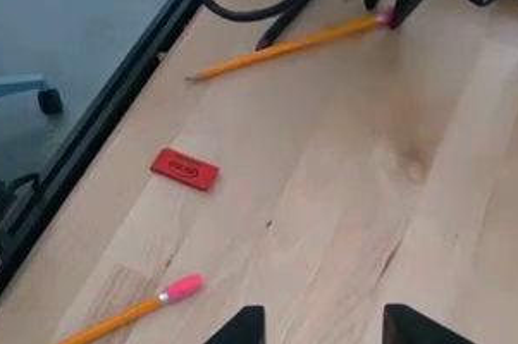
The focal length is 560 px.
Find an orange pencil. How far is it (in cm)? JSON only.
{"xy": [188, 284], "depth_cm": 37.8}
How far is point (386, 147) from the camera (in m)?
0.433
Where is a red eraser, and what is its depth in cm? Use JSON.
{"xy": [197, 172], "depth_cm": 41.5}
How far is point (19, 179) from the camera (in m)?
0.396
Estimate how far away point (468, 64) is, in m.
0.468
